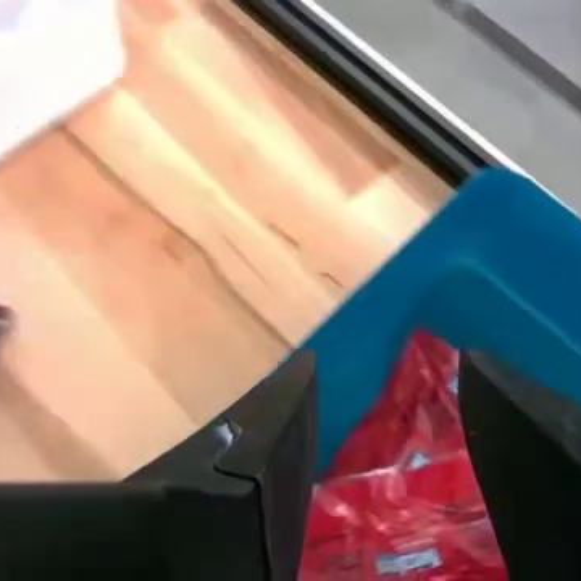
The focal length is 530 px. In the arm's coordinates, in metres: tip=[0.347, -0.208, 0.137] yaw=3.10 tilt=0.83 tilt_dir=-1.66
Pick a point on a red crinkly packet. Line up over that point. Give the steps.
Red crinkly packet: pixel (396, 486)
Going straight down, the gripper lands at: (362, 466)
Offset right in the image: about 0.013 m
Offset up in the image: about -0.008 m
Image right, in the arm's axes = (cos(yaw), sin(yaw)) = (cos(3.10), sin(3.10)) = (-0.999, 0.042)
Image up, in the arm's axes = (-sin(yaw), cos(yaw)) = (-0.042, -0.999)
Move = offset right * image right + offset up * image up = 0.013 * (-0.999, 0.042) + (-0.008) * (-0.042, -0.999) = (-0.013, 0.009) m
Goal = tip + move = (0.347, -0.208) + (-0.013, 0.009) = (0.334, -0.199) m
Distance to move = sqrt((-0.013)^2 + 0.009^2) = 0.016 m
Lined up to begin with (within 0.02 m)? 0.016 < 0.02, so yes
